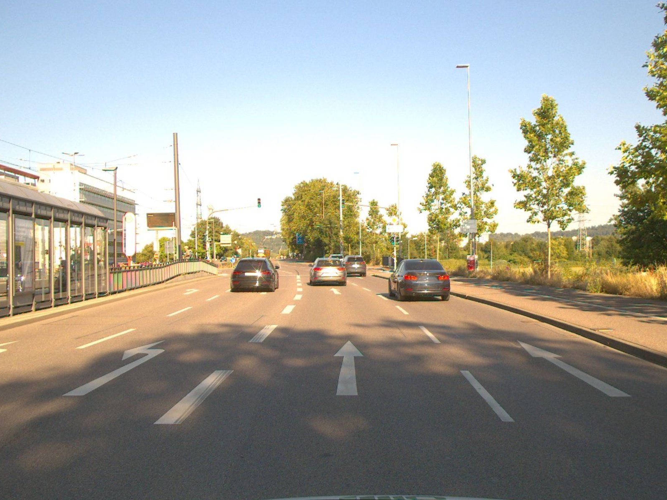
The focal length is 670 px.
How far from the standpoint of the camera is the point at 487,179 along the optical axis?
44.2m

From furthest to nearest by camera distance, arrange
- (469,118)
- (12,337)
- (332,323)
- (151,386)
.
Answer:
(469,118) → (332,323) → (12,337) → (151,386)

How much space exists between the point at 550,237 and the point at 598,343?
65.4ft

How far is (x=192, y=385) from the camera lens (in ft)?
26.8

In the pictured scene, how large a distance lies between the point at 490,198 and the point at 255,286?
22.1 metres

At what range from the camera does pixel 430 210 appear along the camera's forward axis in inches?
2213

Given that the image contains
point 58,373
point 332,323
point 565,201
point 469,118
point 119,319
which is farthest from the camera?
point 469,118

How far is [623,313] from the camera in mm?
15085

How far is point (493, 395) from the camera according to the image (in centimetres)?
755

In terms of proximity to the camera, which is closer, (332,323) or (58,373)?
(58,373)

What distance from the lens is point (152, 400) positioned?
7369mm

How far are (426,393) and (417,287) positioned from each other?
14691 millimetres

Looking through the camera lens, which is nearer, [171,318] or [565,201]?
[171,318]

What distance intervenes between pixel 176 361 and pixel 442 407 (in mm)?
4697

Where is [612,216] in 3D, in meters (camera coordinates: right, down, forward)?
(30.01, -3.39, 71.50)

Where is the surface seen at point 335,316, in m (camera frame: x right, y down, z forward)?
(0.06, 1.63, 17.37)

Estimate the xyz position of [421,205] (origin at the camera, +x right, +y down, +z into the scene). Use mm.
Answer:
(7387, -3533, 56124)

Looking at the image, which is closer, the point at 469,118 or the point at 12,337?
the point at 12,337

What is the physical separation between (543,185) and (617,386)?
24.3 metres

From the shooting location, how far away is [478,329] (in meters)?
14.1

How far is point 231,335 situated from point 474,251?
28.9m

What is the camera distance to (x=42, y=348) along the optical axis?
1148 centimetres

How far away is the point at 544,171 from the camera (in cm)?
3053
